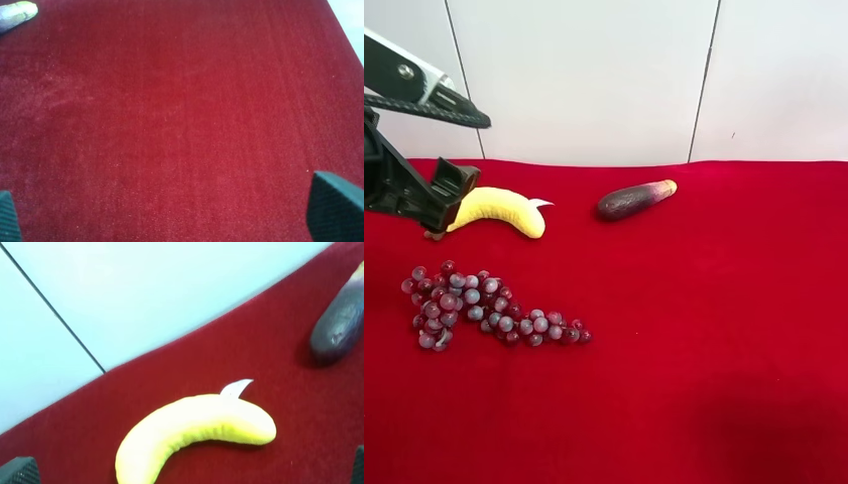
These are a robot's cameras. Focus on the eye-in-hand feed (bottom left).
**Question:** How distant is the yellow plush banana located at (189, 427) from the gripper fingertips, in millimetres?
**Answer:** 252

